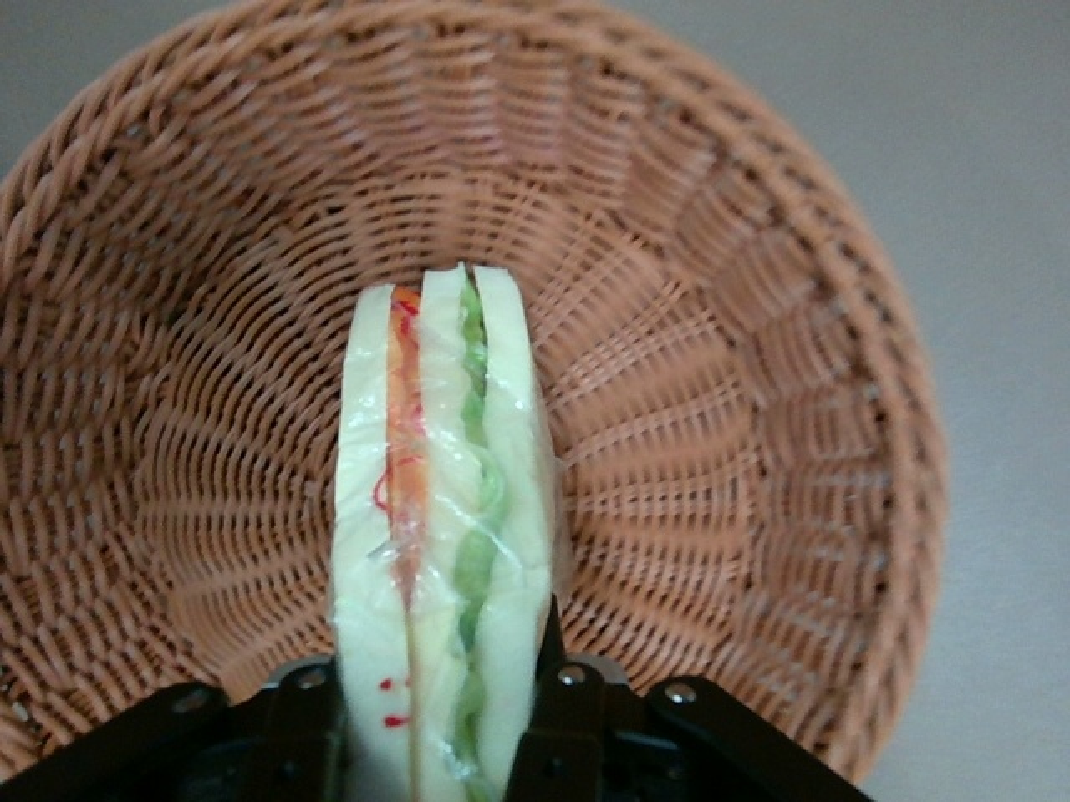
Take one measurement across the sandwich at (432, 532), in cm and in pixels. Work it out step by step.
Real size ≈ 4.3 cm
Edges: (334, 528), (551, 539)
Size in pixels = √((551 - 334)² + (539 - 528)²) = 217 px
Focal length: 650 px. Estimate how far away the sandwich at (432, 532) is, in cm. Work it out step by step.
Distance from the camera = focal length · real size / size in pixels = 650 · 4.3 / 217 = 12.9 cm
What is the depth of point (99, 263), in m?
0.200
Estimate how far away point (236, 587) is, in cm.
22.7
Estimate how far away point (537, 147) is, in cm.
20.0
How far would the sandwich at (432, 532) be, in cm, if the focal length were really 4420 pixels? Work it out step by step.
Distance from the camera = focal length · real size / size in pixels = 4420 · 4.3 / 217 = 87.6 cm
